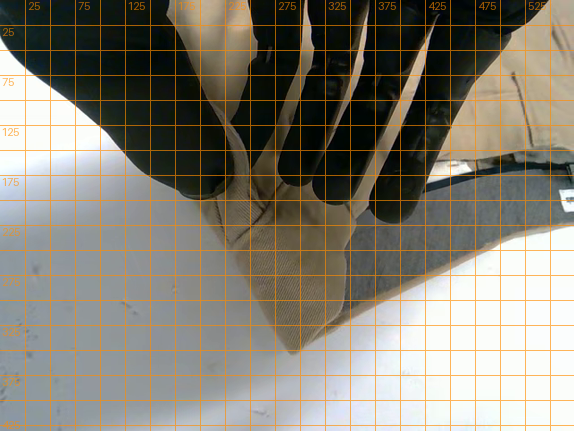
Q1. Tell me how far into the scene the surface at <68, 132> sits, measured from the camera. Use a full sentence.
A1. From the lens, the surface at <68, 132> is about 17.2 centimeters away.

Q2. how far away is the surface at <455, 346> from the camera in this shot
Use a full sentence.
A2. Seen from the camera, the surface at <455, 346> lies at a depth of 19.4 centimeters.

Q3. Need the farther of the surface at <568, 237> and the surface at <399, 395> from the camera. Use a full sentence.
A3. Checking the surface at <568, 237> against the surface at <399, 395>, the farther from the camera turns out to be the surface at <568, 237>.

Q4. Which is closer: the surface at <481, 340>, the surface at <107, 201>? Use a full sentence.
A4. For the surface at <481, 340> versus the surface at <107, 201>, closer to the camera is the surface at <107, 201>.

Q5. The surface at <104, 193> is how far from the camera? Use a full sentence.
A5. The image puts the surface at <104, 193> at a depth of 17.1 centimeters.

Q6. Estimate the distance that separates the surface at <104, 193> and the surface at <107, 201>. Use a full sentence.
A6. From the surface at <104, 193> to the surface at <107, 201> it is 0.4 centimeters.

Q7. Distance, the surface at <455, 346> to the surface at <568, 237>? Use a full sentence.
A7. A straight line from the surface at <455, 346> to the surface at <568, 237> would be 11.7 centimeters long.

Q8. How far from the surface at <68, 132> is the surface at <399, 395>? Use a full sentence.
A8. The estimated distance from the surface at <68, 132> to the surface at <399, 395> is 21.3 centimeters.

